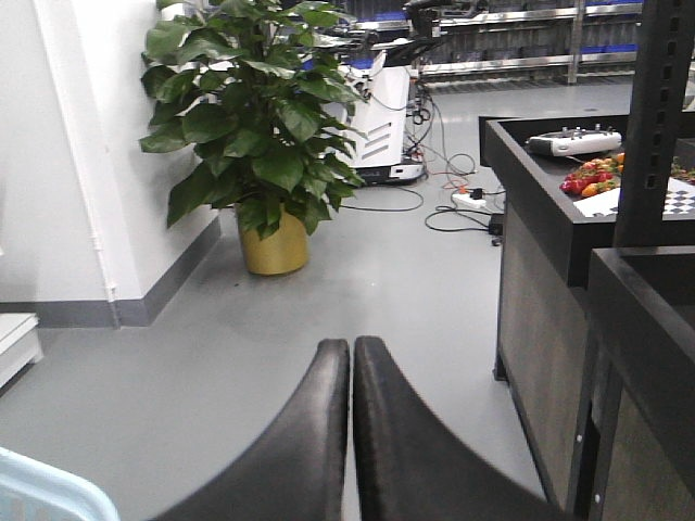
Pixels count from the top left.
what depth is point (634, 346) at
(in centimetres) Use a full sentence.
Measured from the camera, point (634, 346) is 57.4 centimetres away.
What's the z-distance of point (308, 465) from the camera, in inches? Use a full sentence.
The estimated depth of point (308, 465) from the camera is 2.7 inches.
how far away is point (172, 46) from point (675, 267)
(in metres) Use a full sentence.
From point (675, 267) to point (172, 46) it is 1.665 metres.
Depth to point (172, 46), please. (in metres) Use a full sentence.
Seen from the camera, point (172, 46) lies at a depth of 1.809 metres.
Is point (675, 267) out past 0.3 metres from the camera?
Yes
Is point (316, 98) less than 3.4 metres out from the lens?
Yes
